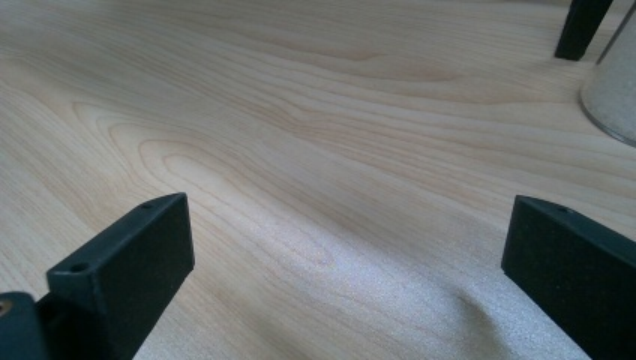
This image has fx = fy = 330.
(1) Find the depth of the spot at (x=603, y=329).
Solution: About 0.069 m
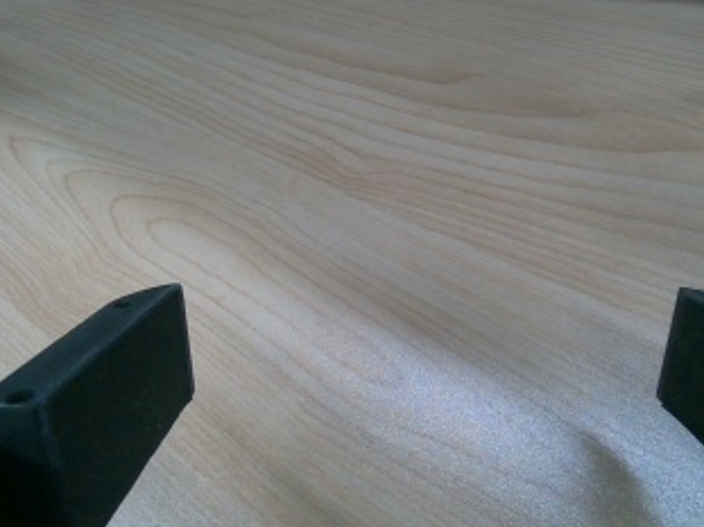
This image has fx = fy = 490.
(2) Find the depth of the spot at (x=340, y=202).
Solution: About 0.248 m
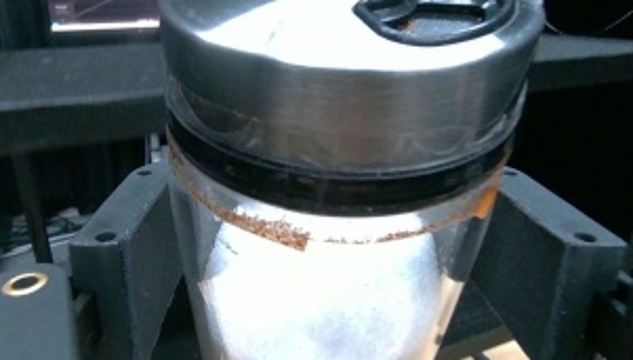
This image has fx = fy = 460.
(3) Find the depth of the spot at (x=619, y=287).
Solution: About 0.078 m
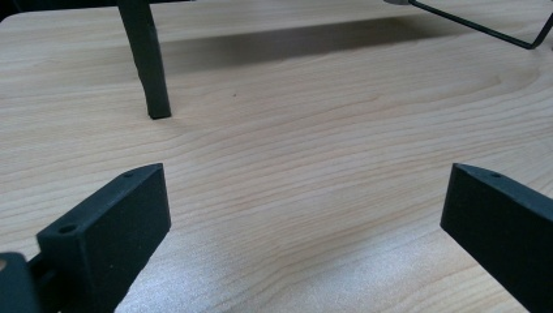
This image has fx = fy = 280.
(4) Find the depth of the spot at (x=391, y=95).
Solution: About 0.316 m
